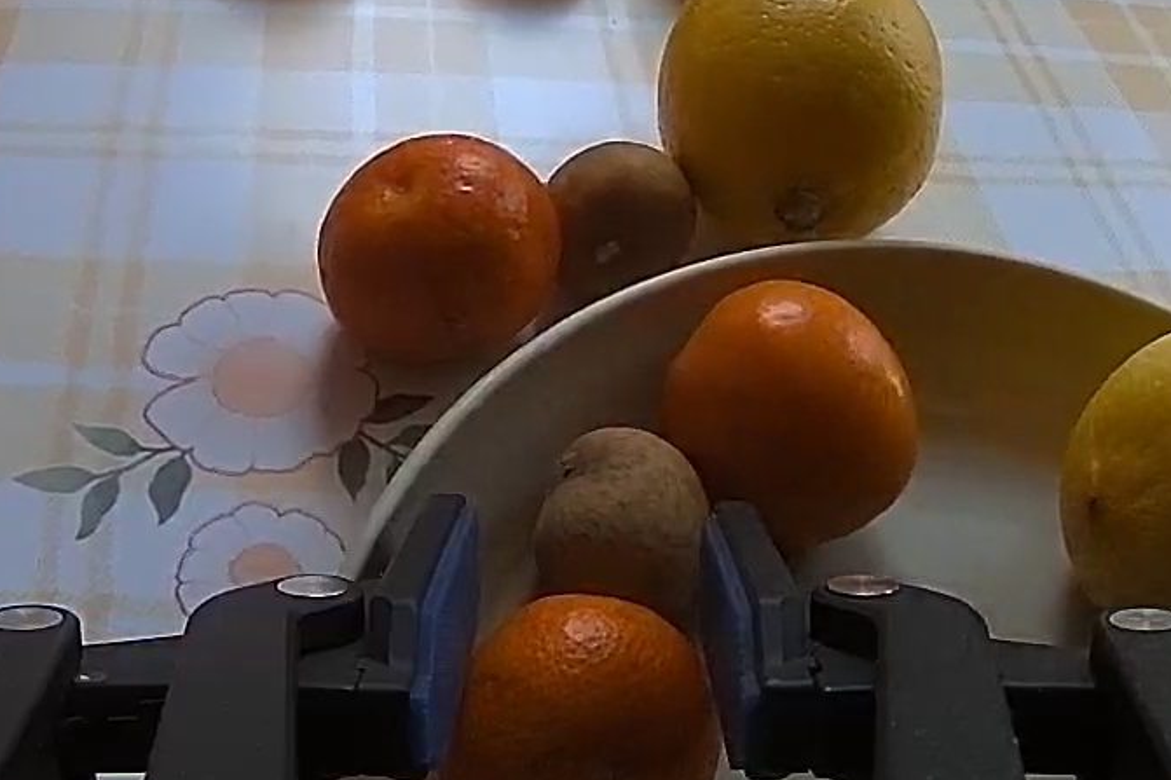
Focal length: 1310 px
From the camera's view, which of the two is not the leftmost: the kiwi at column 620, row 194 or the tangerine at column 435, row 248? the kiwi
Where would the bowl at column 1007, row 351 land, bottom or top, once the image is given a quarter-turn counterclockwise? top
